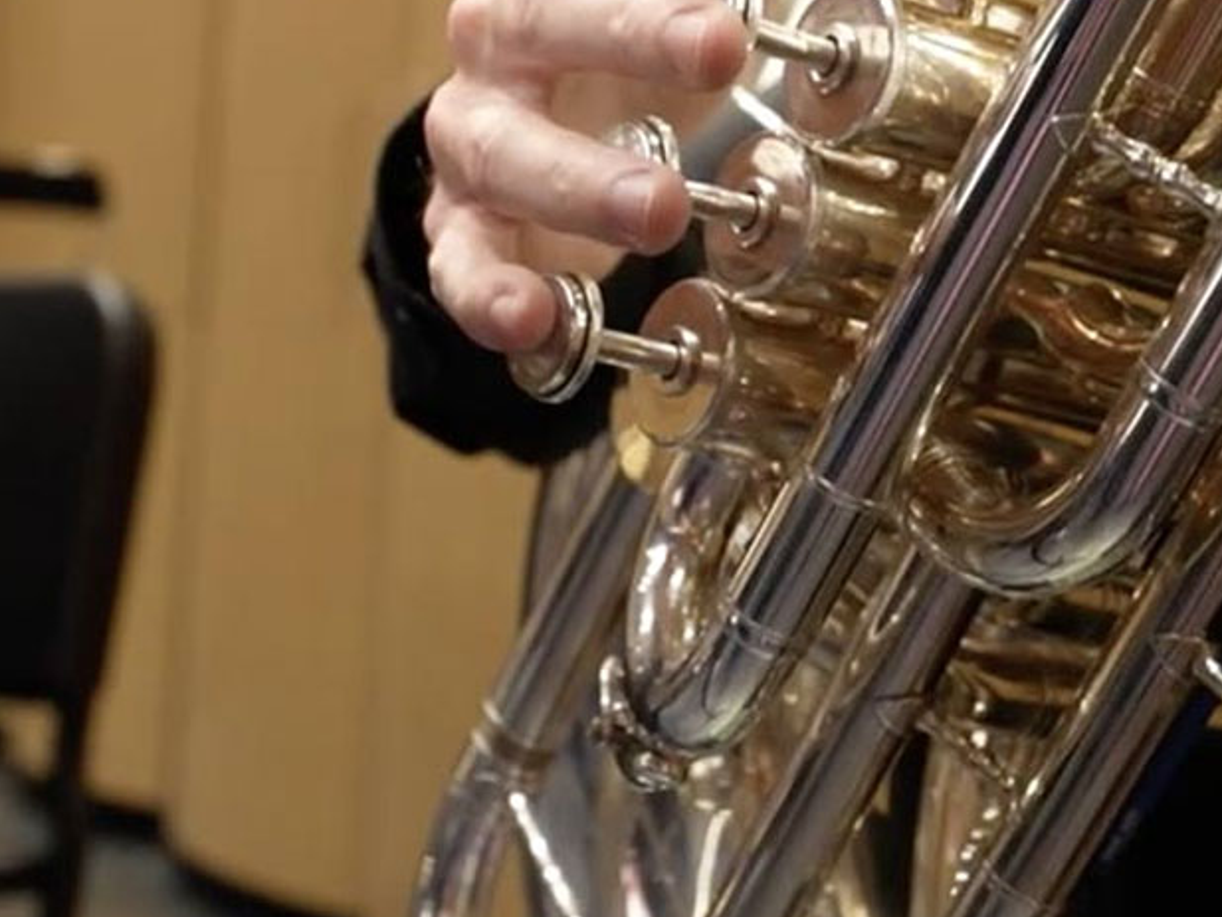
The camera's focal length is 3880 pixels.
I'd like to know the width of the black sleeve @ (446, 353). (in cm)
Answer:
About 9cm.
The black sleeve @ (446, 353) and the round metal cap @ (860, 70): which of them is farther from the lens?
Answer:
The black sleeve.
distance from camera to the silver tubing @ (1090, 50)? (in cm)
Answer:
About 83cm.
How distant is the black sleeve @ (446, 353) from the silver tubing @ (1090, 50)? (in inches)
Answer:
About 11in.
